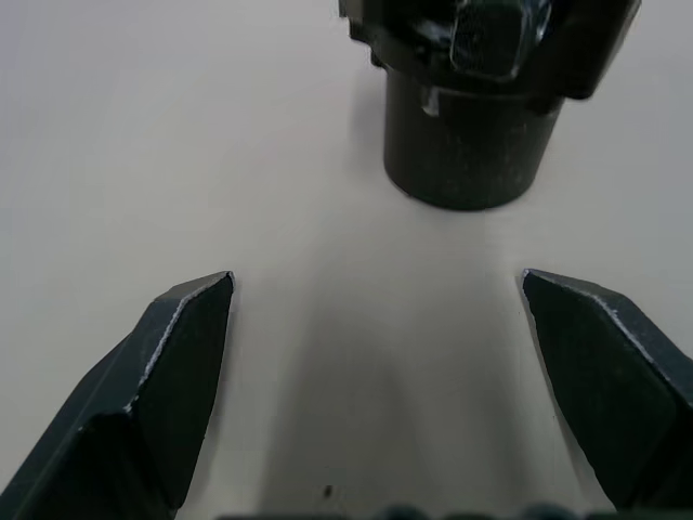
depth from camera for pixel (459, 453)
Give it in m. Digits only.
0.088
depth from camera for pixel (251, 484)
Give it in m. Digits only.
0.084
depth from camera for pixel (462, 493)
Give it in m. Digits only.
0.082
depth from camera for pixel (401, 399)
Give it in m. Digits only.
0.094
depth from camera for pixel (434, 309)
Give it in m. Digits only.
0.107
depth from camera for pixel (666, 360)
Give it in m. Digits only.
0.061
